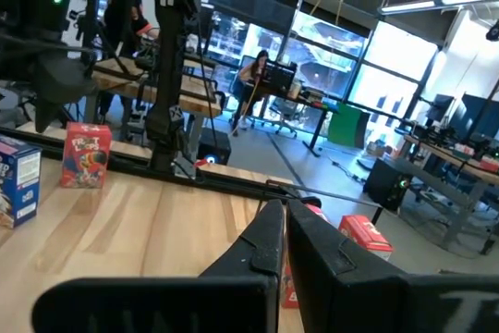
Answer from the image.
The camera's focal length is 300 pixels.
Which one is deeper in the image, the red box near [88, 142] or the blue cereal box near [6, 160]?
red box
